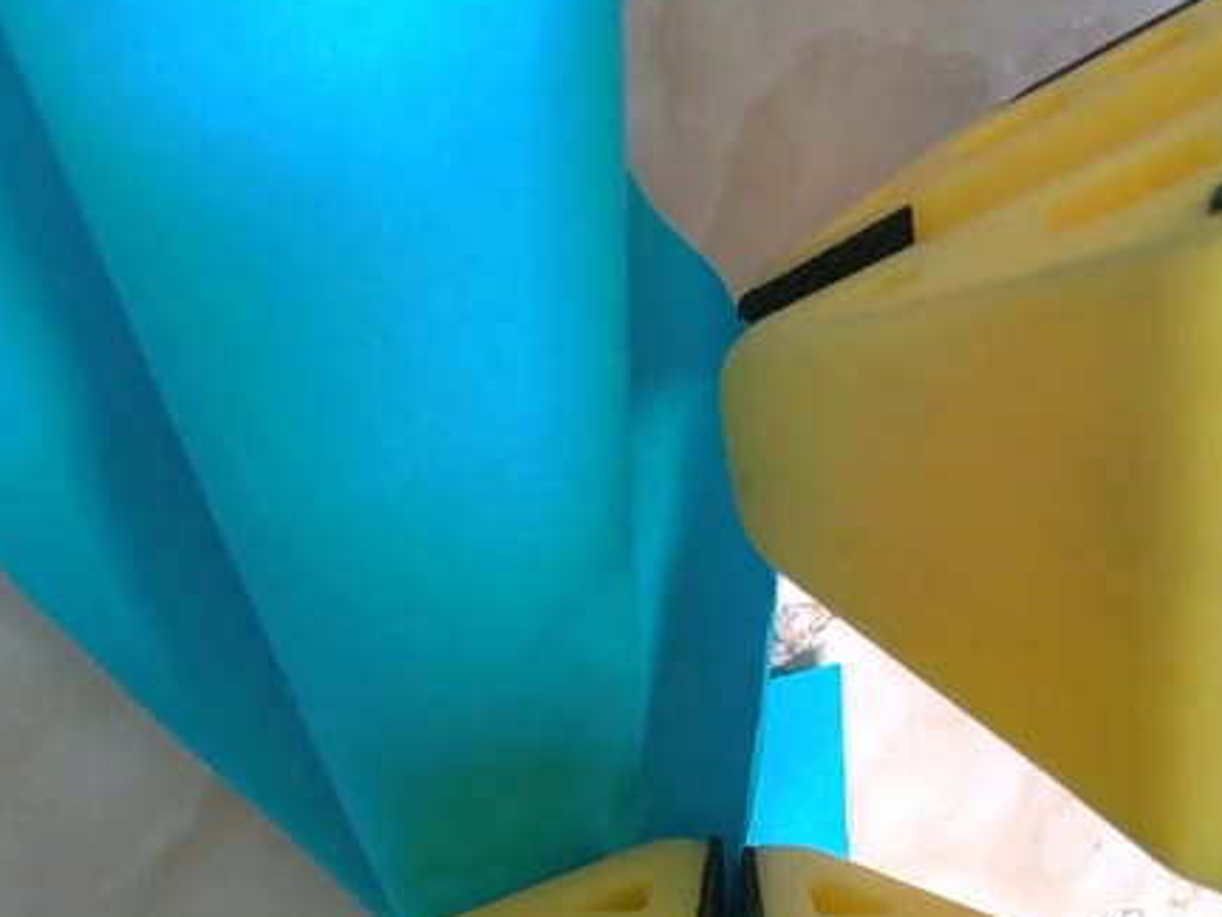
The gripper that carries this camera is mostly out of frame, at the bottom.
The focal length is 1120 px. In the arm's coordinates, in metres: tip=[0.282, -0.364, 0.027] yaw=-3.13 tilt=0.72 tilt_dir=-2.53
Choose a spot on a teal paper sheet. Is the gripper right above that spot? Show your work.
Teal paper sheet: pixel (270, 304)
Going straight down, the gripper lands at: (664, 854)
Error right in the picture: about -0.038 m
Error up in the picture: about 0.046 m
Picture right, in the arm's axes = (cos(yaw), sin(yaw)) = (cos(-3.13), sin(-3.13)) = (-1.000, -0.012)
Picture up, in the arm's axes = (-sin(yaw), cos(yaw)) = (0.012, -1.000)
Move = error right * picture right + error up * picture up = -0.038 * (-1.000, -0.012) + 0.046 * (0.012, -1.000) = (0.039, -0.046) m
New position = tip + move = (0.282, -0.364) + (0.039, -0.046) = (0.321, -0.410) m
Length of the move = sqrt(0.039^2 + (-0.046)^2) = 0.060 m
Lined up (within 0.02 m)? 0.060 >= 0.02, so no
